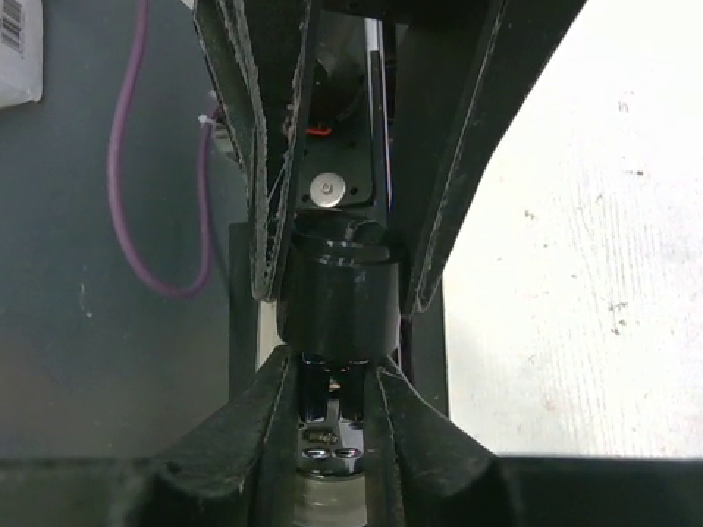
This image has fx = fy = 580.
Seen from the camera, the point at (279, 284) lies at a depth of 127 millimeters.
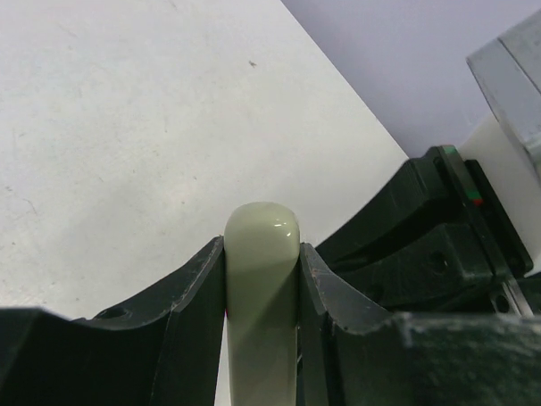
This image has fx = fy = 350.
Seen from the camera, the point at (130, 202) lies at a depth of 379 millimeters.
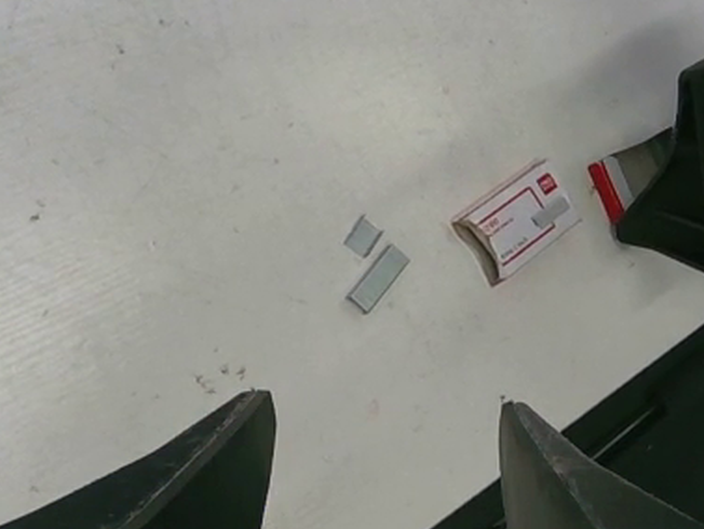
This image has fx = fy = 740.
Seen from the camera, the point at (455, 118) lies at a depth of 398 millimeters.
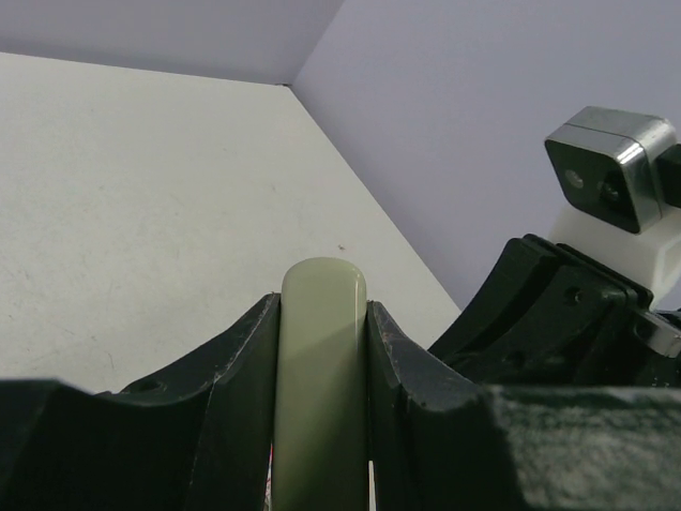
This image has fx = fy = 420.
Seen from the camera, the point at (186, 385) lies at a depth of 74 millimeters.
